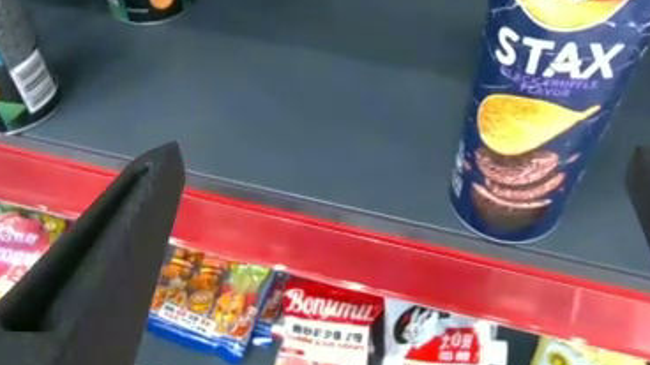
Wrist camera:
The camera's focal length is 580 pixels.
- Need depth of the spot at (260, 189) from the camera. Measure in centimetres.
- It's 34.3 cm away.
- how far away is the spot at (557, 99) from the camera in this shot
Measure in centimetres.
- I'd estimate 23.3 cm.
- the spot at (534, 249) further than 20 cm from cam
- Yes.
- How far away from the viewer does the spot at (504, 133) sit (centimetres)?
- I'd say 25.9 cm.
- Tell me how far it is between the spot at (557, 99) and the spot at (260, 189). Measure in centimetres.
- I get 17.6 cm.
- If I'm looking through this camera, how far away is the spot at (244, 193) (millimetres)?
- It's roughly 344 mm from the lens.
